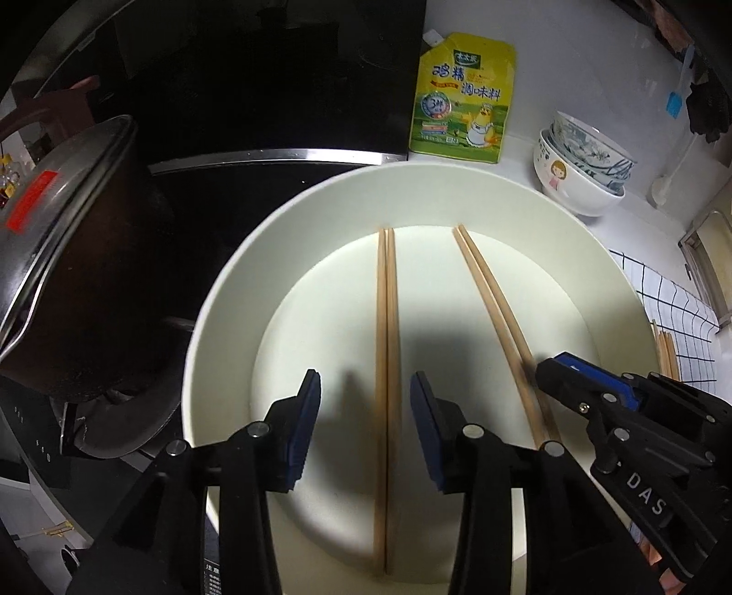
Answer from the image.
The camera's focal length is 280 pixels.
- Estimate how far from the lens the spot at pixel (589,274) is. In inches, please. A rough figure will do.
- 7 inches
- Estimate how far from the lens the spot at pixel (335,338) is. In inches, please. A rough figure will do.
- 7 inches
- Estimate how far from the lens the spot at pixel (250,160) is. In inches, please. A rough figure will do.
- 12 inches
